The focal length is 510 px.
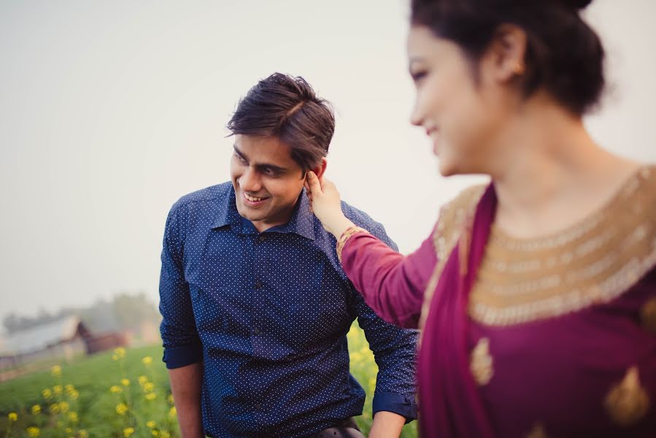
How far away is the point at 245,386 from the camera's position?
2.08 metres

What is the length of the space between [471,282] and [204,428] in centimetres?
175

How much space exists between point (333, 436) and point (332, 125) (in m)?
1.30

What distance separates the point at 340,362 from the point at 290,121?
3.40ft

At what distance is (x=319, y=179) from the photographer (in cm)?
198

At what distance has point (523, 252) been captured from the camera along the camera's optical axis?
1.02 m

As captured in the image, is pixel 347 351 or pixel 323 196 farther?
pixel 347 351

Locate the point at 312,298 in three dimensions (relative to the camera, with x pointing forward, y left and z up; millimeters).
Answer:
(2094, 62, -325)

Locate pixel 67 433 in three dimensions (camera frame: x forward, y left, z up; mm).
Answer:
(3184, 1612, -1330)

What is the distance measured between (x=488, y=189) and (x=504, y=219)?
0.35ft

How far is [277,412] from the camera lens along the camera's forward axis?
81.4 inches

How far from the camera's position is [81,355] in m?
4.90

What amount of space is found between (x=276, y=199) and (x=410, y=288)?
0.87 meters

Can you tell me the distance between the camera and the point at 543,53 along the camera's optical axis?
959 millimetres

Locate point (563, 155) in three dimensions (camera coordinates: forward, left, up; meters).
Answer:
(0.99, -0.46, 0.12)

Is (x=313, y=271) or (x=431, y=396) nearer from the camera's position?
(x=431, y=396)

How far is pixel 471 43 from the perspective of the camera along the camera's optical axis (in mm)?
1002

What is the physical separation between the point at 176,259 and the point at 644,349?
1.82 meters

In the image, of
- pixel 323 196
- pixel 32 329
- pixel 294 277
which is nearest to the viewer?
pixel 323 196

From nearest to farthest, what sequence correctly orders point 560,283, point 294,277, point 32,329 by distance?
point 560,283, point 294,277, point 32,329

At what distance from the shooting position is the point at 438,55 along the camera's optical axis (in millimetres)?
1041

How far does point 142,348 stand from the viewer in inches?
188

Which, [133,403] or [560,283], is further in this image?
[133,403]
